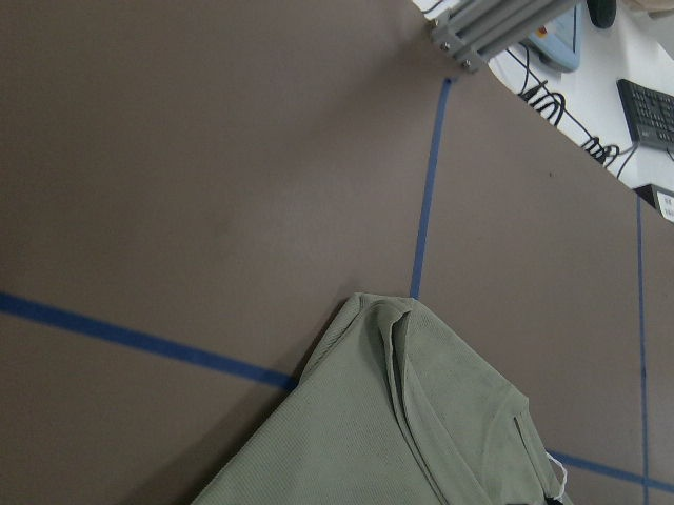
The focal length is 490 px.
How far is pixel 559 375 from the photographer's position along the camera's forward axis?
509mm

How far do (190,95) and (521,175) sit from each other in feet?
1.244

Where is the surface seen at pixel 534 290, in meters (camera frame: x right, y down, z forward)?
(0.208, 0.038, 0.518)

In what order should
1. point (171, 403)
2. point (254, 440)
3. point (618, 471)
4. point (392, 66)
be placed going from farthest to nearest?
1. point (618, 471)
2. point (392, 66)
3. point (254, 440)
4. point (171, 403)

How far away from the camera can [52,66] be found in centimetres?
28.7

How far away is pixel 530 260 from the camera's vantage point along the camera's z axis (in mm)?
526

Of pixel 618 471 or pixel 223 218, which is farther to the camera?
pixel 618 471

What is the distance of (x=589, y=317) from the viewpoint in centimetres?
57.0

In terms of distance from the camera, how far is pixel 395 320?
0.396 m

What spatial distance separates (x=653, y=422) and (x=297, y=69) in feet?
1.953

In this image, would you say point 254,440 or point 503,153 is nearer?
point 254,440

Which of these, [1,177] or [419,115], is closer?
[1,177]

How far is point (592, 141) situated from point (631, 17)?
642 mm

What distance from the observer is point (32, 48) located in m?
0.283

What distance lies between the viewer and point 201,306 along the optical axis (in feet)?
1.006

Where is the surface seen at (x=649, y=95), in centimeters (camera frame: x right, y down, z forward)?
(70.0, -36.0, 109.4)

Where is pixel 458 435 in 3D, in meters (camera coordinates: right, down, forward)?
(0.101, 0.150, 0.409)

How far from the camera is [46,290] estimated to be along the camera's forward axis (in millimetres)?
261

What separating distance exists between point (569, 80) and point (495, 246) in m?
0.584

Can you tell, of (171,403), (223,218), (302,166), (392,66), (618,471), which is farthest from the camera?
(618,471)

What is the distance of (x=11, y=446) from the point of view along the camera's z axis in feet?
0.778

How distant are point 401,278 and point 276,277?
0.392ft

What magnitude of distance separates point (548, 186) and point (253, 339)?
42.3cm
